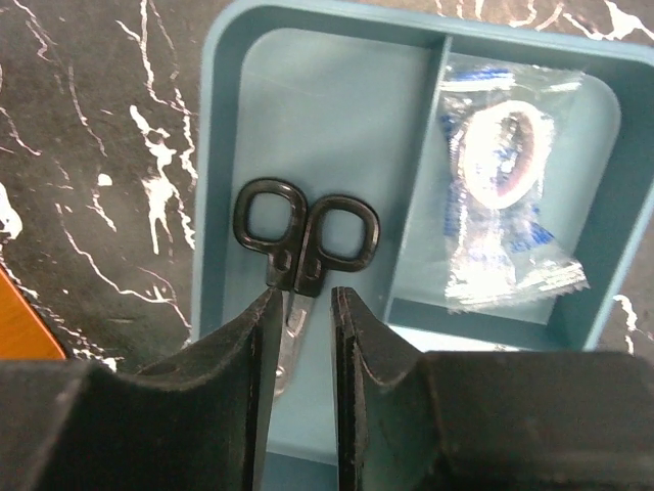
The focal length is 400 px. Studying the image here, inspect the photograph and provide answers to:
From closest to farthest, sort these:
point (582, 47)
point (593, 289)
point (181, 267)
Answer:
point (582, 47) → point (593, 289) → point (181, 267)

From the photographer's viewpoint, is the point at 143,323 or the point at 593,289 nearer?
the point at 593,289

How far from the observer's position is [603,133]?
0.151 meters

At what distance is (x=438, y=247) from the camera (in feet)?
0.565

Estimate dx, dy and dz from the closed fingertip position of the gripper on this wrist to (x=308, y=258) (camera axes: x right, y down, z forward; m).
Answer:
(0.000, -0.013, 0.025)

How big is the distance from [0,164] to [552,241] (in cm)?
23.6

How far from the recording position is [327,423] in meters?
0.208

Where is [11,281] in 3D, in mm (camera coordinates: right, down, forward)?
(-158, 16, 199)

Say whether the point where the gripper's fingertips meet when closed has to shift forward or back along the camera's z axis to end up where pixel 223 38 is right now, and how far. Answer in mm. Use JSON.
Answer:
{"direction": "back", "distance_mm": 19}

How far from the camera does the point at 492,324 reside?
0.175 m

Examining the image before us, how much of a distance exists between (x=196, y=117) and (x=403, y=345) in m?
0.129

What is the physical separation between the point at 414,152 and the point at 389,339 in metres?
0.093

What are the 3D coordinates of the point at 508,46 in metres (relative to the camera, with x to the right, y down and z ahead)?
(0.058, -0.065, 0.128)

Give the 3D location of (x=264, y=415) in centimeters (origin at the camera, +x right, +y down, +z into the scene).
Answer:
(-1.8, 4.7, 11.4)

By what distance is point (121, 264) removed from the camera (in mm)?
190

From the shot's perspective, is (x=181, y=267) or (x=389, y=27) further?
(x=181, y=267)

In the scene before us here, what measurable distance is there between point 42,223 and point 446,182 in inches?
7.29

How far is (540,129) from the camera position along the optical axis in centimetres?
14.2

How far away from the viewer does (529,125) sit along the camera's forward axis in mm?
143

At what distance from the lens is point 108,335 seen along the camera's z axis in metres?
0.204

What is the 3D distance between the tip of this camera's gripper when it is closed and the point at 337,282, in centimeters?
3.5

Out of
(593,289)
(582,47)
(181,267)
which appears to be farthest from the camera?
(181,267)

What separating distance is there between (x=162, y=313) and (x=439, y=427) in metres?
0.189

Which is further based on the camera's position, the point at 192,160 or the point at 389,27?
the point at 192,160

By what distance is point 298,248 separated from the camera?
17.3cm

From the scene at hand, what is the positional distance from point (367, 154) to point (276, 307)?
7.1 centimetres

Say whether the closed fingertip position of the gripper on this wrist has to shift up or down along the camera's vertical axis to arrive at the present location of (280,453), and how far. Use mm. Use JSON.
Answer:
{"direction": "down", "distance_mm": 94}
